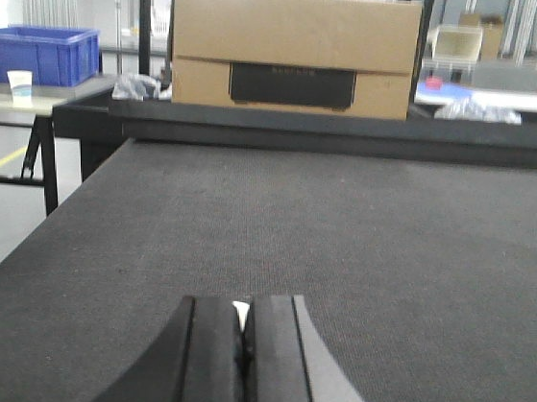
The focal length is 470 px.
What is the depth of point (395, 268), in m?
0.491
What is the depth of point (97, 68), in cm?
176.2
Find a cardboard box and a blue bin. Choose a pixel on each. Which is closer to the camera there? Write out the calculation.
Cardboard box: pixel (294, 49), depth ≈ 91.7 cm
Blue bin: pixel (33, 51), depth ≈ 145.1 cm
Compare the depths: 91.7 < 145.1
Closer to the camera: cardboard box
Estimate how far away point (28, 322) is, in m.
0.372
